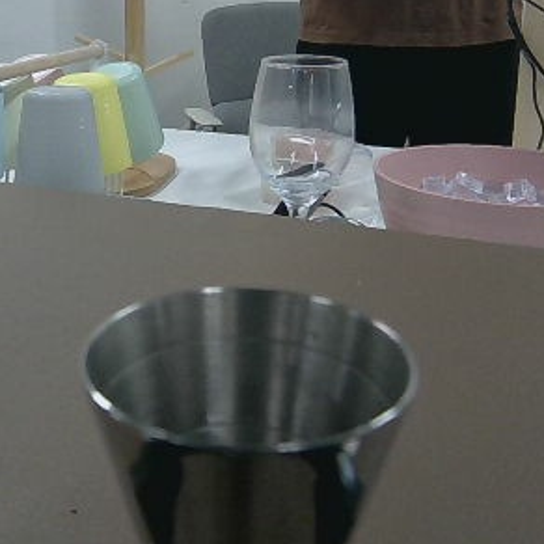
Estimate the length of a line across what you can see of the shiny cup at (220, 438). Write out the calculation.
Actual span ≈ 3.7 cm
Edge pixels: (105, 438), (392, 438)
Apparent span = 392 - 105 = 287 px
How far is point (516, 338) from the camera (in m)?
0.39
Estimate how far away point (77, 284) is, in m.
0.45
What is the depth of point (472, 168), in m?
0.79
